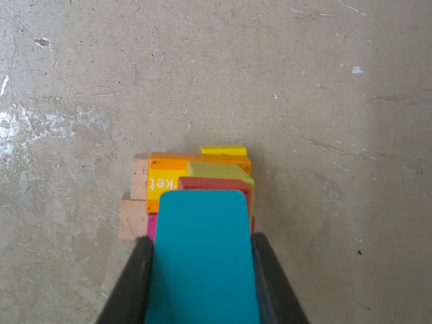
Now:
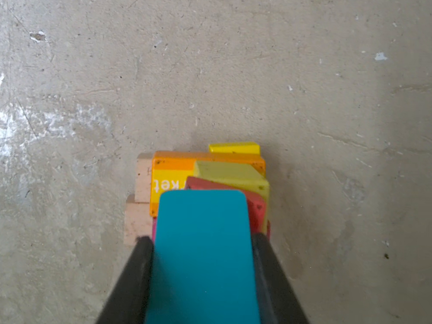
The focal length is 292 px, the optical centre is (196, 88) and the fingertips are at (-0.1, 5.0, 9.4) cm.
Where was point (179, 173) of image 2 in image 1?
[173, 173]
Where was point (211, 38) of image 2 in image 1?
[204, 48]
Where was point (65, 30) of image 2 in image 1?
[68, 37]
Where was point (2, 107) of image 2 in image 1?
[5, 107]
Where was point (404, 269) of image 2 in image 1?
[375, 265]
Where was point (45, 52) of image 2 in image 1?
[48, 57]
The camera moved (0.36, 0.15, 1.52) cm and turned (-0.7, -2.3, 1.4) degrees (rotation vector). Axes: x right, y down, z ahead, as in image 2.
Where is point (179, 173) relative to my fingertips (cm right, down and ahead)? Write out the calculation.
Same point in image 1: (173, 173)
Lens distortion: small
Corrected for the turn = (173, 173) rotated by (0.7, 2.3, -1.4) degrees = (187, 169)
Disparity in x = 187 − 179 = 8 px, too small to triangulate
Depth by eye ≈ 14.3 cm
Right of the camera ≈ -0.8 cm
Down from the camera ≈ 3.9 cm
Offset = (right, down, depth) − fingertips = (-0.8, 3.9, 14.3) − (-0.1, 5.0, 9.4) = (-0.7, -1.1, 4.9) cm
Would closing now pinch that exact spot? no
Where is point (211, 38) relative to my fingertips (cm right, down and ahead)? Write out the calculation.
Same point in image 1: (204, 48)
Lens distortion: small
Corrected for the turn = (204, 48) rotated by (0.7, 2.3, -1.4) degrees = (215, 44)
Disparity in y = 44 − 38 = 6 px, too small to triangulate
Depth by eye ≈ 19.0 cm
Right of the camera ≈ 1.0 cm
Down from the camera ≈ -3.1 cm
Offset = (right, down, depth) − fingertips = (1.0, -3.1, 19.0) − (-0.1, 5.0, 9.4) = (1.1, -8.1, 9.6) cm
Would closing now pinch that exact spot? no
